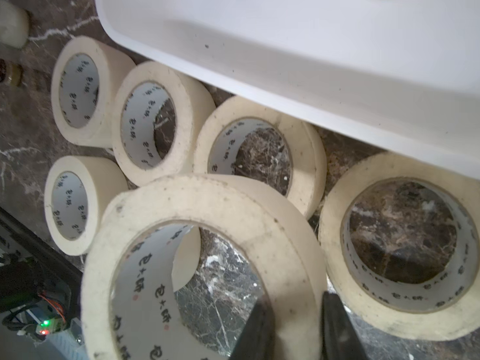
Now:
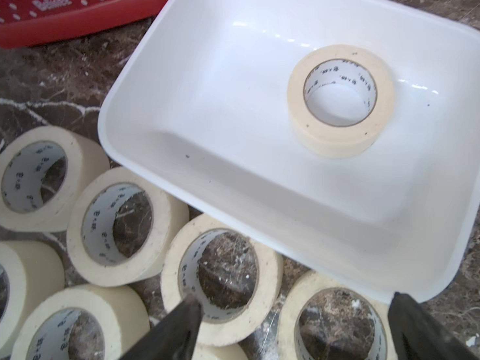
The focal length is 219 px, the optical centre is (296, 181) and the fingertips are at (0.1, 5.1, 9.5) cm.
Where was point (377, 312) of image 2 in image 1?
[466, 207]
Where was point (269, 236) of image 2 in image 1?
[302, 105]
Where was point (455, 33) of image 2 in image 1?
out of view
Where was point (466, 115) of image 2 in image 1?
out of view
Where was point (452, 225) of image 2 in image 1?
out of view
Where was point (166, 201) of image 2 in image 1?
[185, 94]
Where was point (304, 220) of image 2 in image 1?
[354, 100]
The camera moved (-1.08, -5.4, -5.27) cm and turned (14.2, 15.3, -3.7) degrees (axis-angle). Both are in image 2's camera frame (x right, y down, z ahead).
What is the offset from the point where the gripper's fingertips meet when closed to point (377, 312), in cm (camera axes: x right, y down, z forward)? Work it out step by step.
Same point in image 1: (466, 207)
Lens distortion: small, but non-square pixels can throw off triangulation
Estimated depth ≈ 19.3 cm
Right of the camera ≈ 7.1 cm
Down from the camera ≈ 10.7 cm
From the fingertips = (right, down, depth) − fingertips = (7.1, 10.7, 19.3) − (0.1, 5.1, 9.5) = (7.0, 5.6, 9.8) cm
If I closed now, would that point be between the fingertips? no
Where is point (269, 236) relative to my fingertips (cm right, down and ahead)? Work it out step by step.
Same point in image 1: (302, 105)
Lens distortion: small, but non-square pixels can throw off triangulation
Estimated depth ≈ 17.8 cm
Right of the camera ≈ -2.3 cm
Down from the camera ≈ 4.2 cm
From the fingertips = (right, down, depth) − fingertips = (-2.3, 4.2, 17.8) − (0.1, 5.1, 9.5) = (-2.4, -0.9, 8.3) cm
If I closed now, would that point be between the fingertips? no
